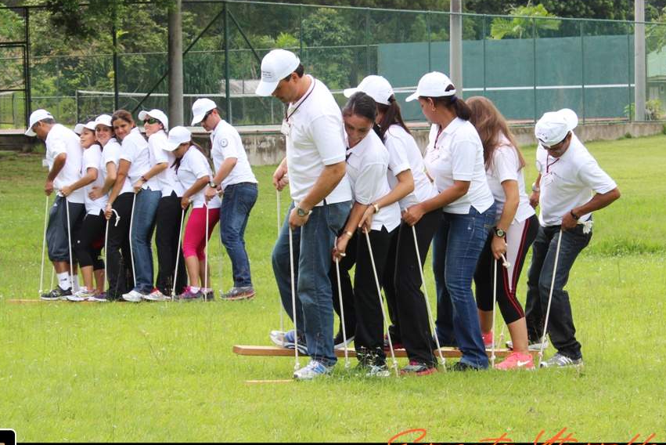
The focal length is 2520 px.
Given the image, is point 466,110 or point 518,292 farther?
point 518,292

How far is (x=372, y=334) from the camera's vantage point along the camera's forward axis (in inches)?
659

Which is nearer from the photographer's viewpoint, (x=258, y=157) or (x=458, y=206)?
(x=458, y=206)

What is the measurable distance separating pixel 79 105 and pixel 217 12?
23.0ft

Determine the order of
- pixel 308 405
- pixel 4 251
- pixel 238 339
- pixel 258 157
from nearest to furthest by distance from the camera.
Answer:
pixel 308 405 → pixel 238 339 → pixel 4 251 → pixel 258 157

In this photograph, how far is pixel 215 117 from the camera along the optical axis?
85.4ft

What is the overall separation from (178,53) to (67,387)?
142ft

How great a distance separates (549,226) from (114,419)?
5.01 meters

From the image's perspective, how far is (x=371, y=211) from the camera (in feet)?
53.3

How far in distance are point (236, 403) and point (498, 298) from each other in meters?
3.26

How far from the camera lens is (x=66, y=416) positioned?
14.3 m

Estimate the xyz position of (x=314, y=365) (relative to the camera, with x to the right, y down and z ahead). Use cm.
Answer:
(-12, 94, 1651)

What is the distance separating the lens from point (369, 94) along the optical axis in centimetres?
1679

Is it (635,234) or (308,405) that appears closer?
(308,405)

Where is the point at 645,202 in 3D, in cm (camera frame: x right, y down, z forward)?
(519, -33, 4191)

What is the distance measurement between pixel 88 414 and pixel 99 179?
12.6 meters

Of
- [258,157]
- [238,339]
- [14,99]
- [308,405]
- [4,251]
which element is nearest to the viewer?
[308,405]

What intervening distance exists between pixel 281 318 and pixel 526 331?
1.84m

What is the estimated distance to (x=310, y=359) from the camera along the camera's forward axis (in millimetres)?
16885

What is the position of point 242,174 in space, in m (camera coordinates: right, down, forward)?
(-0.94, -0.50, 26.09)

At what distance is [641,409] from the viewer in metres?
14.4

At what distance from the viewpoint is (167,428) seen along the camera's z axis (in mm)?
13636

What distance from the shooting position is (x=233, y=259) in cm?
2604
